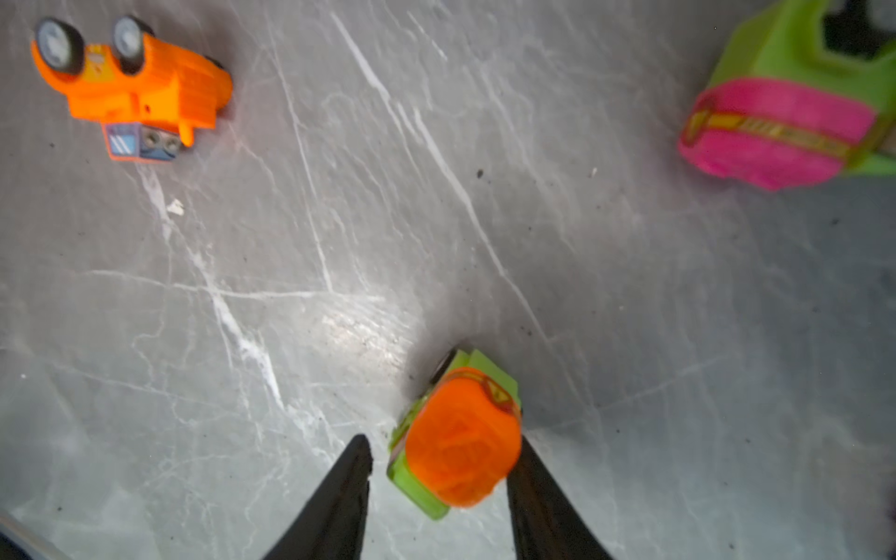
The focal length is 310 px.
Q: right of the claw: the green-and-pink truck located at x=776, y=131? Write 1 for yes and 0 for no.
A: 1
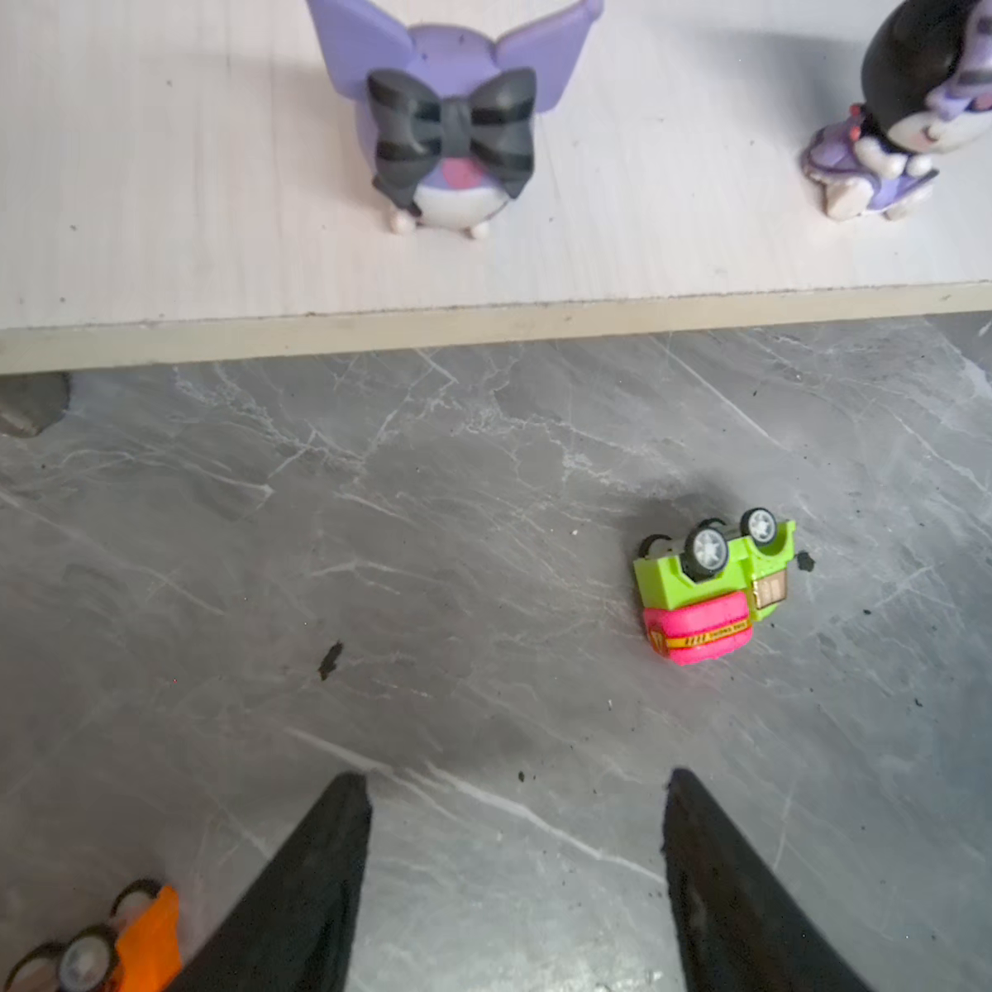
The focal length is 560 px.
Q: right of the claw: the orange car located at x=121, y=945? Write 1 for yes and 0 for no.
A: 0
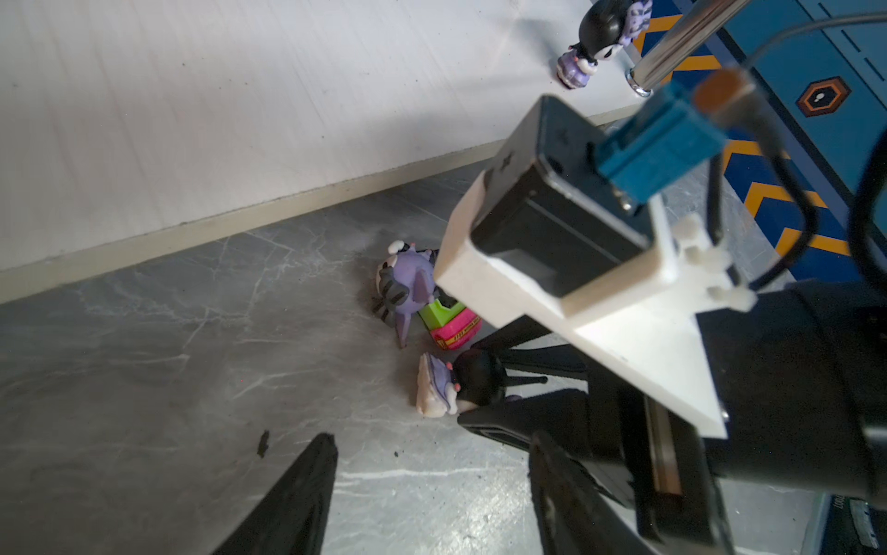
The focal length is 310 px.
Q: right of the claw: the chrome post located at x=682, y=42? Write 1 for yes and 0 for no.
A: 1
